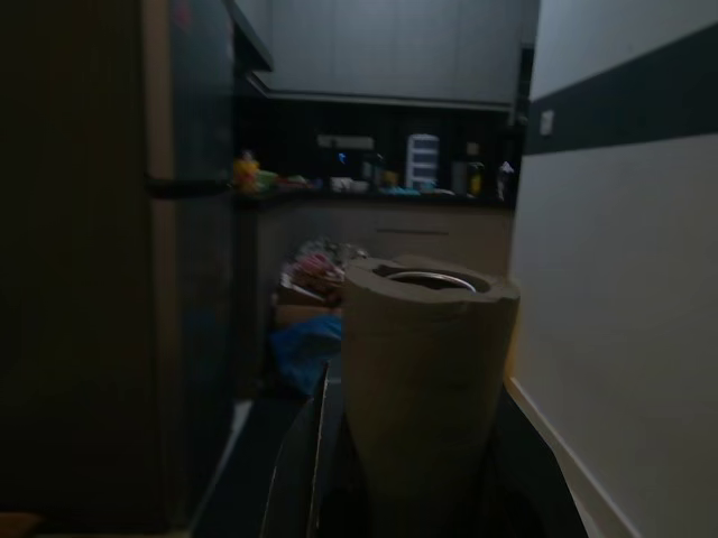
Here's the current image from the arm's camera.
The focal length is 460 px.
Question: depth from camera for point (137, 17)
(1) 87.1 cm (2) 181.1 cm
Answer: 1

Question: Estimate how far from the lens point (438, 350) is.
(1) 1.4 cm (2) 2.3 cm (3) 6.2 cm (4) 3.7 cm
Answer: 3

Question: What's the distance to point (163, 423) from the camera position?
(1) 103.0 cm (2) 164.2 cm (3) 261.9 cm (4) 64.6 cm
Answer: 1

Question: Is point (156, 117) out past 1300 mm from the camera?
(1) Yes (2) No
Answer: 2

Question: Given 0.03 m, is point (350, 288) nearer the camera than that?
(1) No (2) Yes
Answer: 1

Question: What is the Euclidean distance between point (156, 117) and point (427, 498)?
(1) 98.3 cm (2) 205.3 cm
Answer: 1

